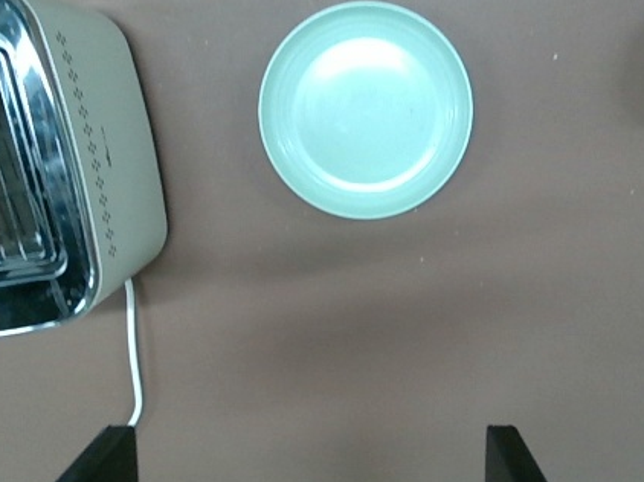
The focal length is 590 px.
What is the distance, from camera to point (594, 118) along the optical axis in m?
0.557

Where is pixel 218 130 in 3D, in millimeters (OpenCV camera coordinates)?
(-100, -109, 581)

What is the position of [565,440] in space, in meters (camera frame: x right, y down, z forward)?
(0.266, 0.218, 0.641)

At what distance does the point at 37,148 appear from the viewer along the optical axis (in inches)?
16.01

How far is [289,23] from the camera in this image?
0.553 meters

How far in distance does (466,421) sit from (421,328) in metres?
0.119

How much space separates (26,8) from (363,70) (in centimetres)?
28.5

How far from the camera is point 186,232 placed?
609mm

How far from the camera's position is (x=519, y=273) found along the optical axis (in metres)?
0.599

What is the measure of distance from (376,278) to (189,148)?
0.228 metres

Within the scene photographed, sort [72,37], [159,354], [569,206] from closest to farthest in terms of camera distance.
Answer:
1. [72,37]
2. [569,206]
3. [159,354]

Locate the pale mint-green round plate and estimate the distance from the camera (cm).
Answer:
(367, 110), 56.2 cm

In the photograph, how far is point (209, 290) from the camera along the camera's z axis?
0.623 metres

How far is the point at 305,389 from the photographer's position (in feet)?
2.113

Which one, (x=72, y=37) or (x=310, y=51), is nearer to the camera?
(x=72, y=37)

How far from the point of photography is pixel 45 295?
436mm

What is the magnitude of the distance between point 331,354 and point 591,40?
40.6 centimetres

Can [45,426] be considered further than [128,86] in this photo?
Yes
